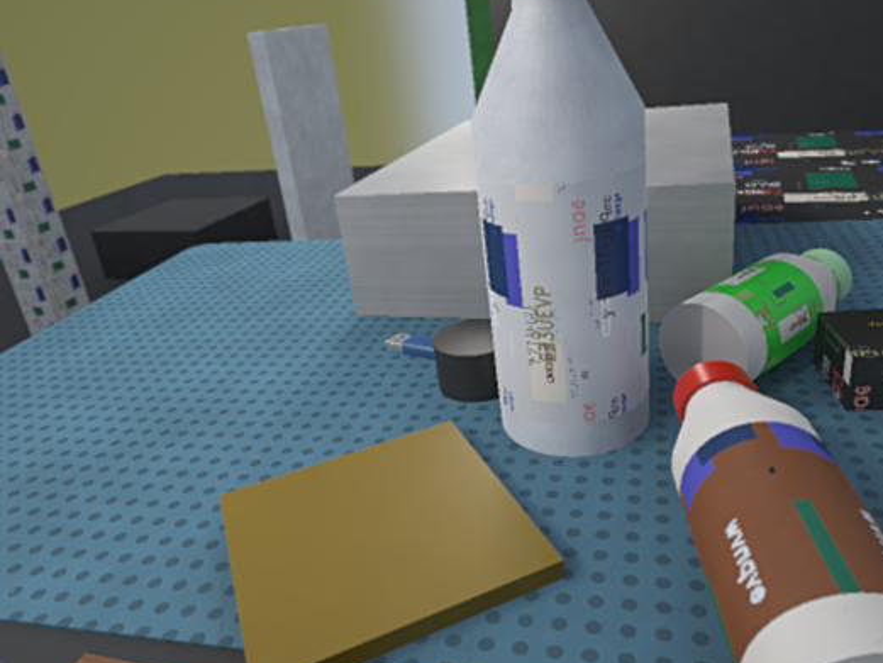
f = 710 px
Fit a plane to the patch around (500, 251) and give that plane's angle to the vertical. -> ~0°
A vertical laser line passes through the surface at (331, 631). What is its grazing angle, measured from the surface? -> ~90°
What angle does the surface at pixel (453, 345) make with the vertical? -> ~89°
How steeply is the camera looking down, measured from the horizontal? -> ~24°
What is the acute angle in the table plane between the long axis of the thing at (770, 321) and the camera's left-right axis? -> ~38°
